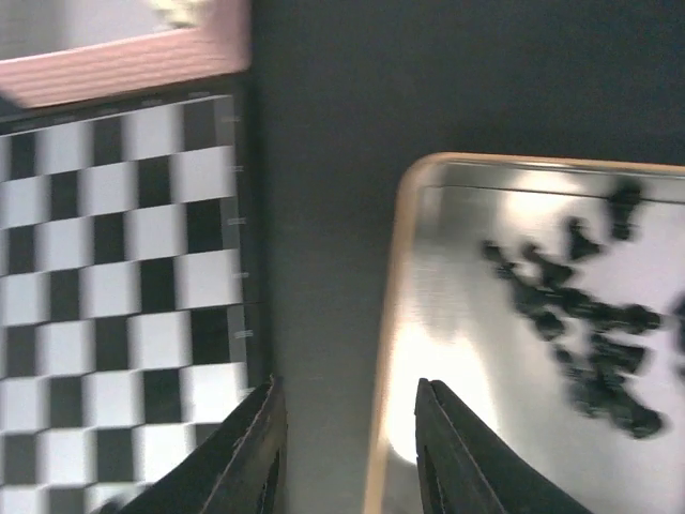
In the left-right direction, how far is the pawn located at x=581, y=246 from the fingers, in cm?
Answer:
Close to 12.1 cm right.
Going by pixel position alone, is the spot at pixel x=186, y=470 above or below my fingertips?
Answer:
In the picture, the spot at pixel x=186, y=470 is below the fingertips.
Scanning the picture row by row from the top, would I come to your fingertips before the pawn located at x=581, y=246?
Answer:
No.
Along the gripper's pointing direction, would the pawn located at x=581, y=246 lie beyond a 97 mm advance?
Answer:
Yes
